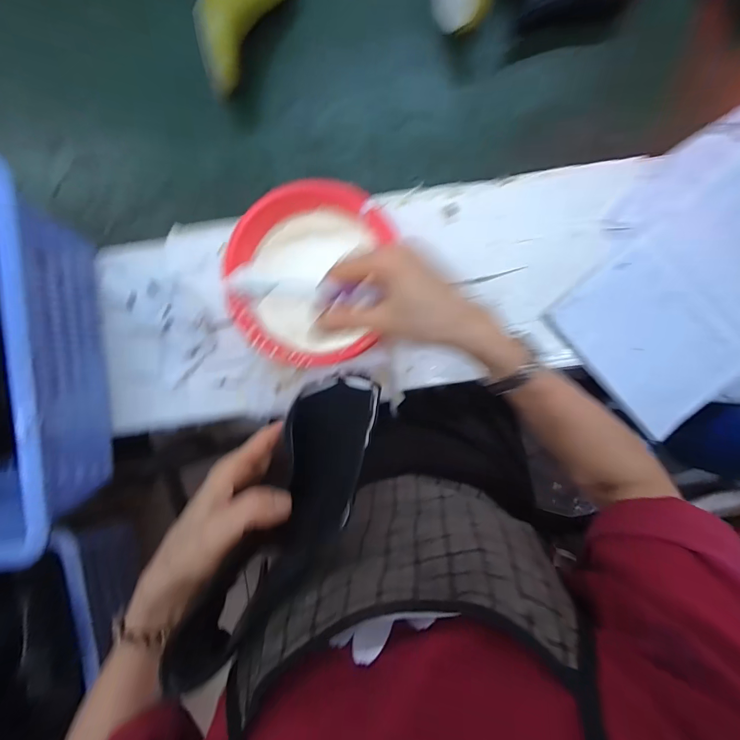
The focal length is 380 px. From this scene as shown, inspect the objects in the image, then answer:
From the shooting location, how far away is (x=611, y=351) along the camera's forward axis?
464 mm

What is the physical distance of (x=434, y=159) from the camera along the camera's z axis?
0.508m

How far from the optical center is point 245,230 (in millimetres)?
415

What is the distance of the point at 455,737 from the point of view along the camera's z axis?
0.580 ft

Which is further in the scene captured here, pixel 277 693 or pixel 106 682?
pixel 106 682

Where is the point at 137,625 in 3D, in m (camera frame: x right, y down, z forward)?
(-0.175, 0.193, 0.286)

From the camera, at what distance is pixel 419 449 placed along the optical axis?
20.40 inches

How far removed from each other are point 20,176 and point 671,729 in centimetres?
81.8

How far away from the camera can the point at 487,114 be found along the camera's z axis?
512 millimetres

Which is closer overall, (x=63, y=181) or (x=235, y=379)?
(x=235, y=379)

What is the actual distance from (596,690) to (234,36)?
0.701 meters

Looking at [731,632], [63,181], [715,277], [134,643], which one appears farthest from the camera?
[63,181]

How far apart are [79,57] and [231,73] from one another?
0.235m

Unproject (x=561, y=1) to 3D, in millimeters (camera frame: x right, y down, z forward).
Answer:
(236, -454, 467)

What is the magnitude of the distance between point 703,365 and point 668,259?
0.133 metres

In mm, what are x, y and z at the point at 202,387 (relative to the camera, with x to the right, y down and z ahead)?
(-216, 23, 489)

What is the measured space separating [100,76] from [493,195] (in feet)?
1.903

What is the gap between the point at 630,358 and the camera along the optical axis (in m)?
0.464

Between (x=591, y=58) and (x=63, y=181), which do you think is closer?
(x=591, y=58)

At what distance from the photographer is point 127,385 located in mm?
497

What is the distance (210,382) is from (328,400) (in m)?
0.245

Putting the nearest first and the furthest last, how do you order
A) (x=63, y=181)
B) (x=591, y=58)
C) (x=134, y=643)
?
1. (x=134, y=643)
2. (x=591, y=58)
3. (x=63, y=181)

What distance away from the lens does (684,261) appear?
1.459 feet
